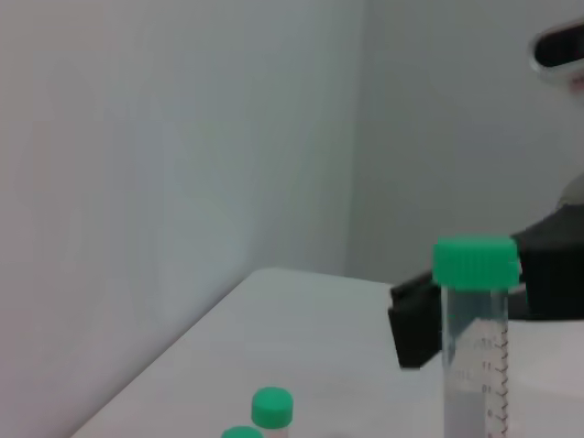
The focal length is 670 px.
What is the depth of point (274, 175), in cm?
83.9
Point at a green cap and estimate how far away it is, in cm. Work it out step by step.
Position in the image: (272, 405)
Endpoints: (252, 408), (293, 408)
Apparent size = 293 - 252 = 41 px
Real size ~ 2.1 cm
Depth = focal length * real size / apparent size = 670 * 2.1 / 41 = 34.3 cm
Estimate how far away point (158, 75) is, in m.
0.575
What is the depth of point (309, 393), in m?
0.589
